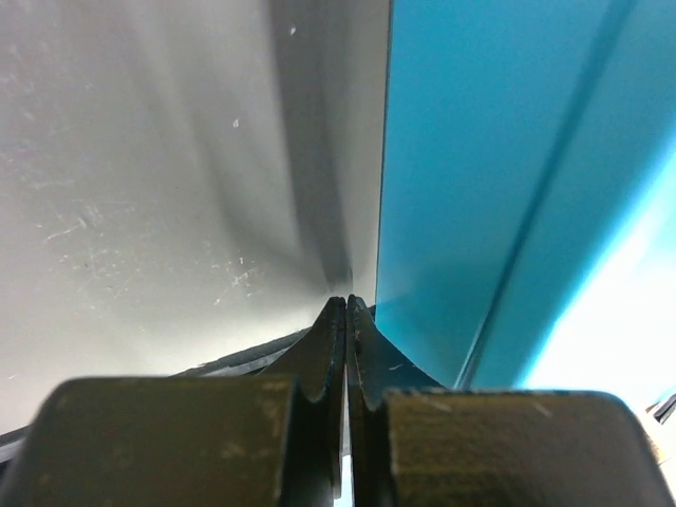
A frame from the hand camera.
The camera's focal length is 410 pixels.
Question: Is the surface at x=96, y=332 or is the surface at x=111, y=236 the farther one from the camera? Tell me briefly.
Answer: The surface at x=96, y=332.

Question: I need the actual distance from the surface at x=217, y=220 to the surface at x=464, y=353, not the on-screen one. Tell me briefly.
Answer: roughly 7.0 cm

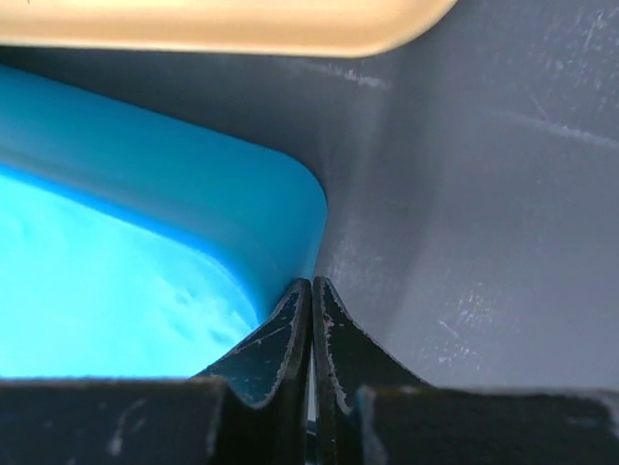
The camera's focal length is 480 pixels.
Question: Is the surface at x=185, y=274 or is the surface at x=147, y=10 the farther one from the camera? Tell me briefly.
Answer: The surface at x=147, y=10.

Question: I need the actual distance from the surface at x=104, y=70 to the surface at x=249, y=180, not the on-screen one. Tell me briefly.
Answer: roughly 7.4 cm

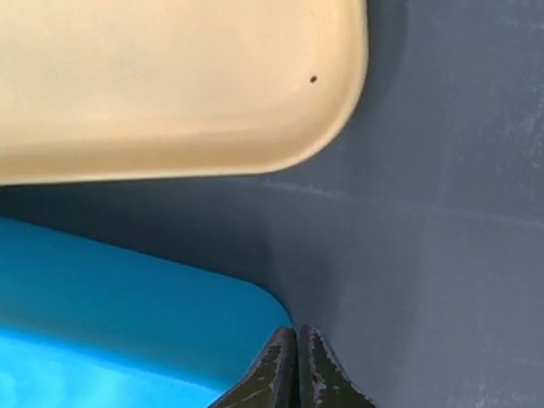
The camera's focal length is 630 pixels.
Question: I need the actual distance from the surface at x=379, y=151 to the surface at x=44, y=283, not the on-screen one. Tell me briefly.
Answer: roughly 10.5 cm

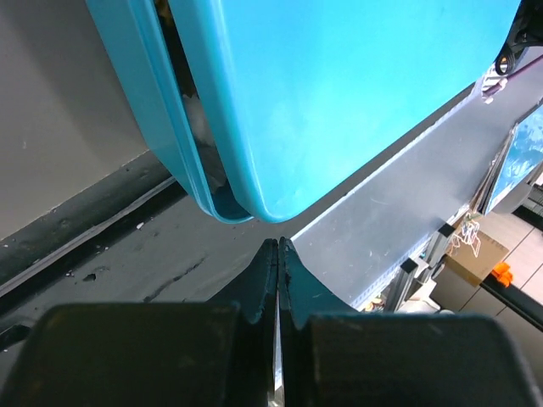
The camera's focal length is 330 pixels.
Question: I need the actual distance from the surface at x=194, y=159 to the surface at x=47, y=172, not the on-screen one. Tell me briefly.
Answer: roughly 7.6 cm

